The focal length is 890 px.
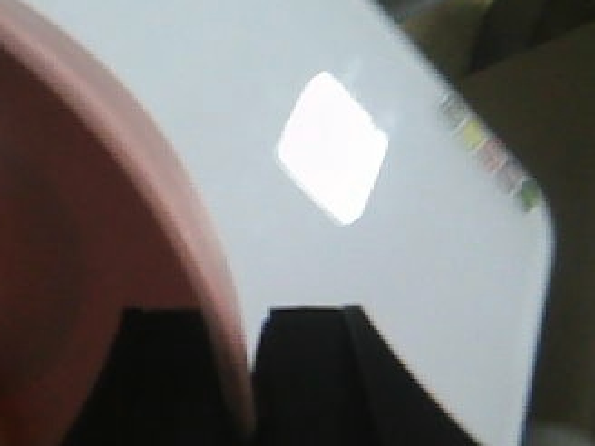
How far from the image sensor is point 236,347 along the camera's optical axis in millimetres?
108

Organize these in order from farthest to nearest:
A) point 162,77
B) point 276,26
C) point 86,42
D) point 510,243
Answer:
point 510,243 > point 276,26 > point 162,77 > point 86,42

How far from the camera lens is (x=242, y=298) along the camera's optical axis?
56.4 centimetres

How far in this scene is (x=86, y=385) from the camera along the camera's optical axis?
16.5 centimetres

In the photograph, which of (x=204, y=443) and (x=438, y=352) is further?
(x=438, y=352)

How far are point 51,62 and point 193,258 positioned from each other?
0.099 feet

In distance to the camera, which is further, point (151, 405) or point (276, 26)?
point (276, 26)

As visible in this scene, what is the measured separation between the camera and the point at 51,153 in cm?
15.0

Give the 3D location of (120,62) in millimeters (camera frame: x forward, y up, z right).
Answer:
(538, 98, -109)

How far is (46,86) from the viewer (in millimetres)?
140

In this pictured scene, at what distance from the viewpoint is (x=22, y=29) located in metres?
0.108

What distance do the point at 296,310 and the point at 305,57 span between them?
1.863 ft

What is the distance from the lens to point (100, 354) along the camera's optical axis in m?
0.163

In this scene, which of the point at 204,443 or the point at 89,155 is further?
the point at 89,155

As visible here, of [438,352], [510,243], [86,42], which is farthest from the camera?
[510,243]

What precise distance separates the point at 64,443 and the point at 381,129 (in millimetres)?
636

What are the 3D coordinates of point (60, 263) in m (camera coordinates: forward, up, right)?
(0.162, -0.008, -0.043)

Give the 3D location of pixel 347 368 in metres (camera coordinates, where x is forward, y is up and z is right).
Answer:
(0.105, -0.017, 0.006)

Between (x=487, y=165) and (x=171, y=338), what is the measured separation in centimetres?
73.8

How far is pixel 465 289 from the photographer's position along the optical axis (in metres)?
0.746

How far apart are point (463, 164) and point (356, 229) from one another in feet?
0.570

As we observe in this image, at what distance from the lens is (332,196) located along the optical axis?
65.2cm

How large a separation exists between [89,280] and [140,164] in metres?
0.057
